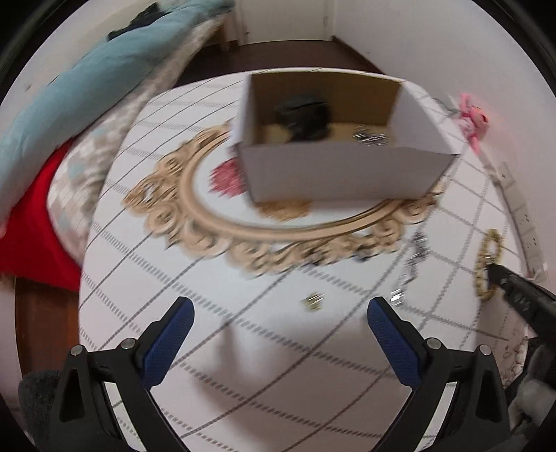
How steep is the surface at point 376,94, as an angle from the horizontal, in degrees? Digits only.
87
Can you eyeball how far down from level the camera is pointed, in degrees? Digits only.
64
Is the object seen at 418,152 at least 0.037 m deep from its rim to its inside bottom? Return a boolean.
true
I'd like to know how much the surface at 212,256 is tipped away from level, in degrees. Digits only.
0
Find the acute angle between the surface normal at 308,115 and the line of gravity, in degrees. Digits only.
81
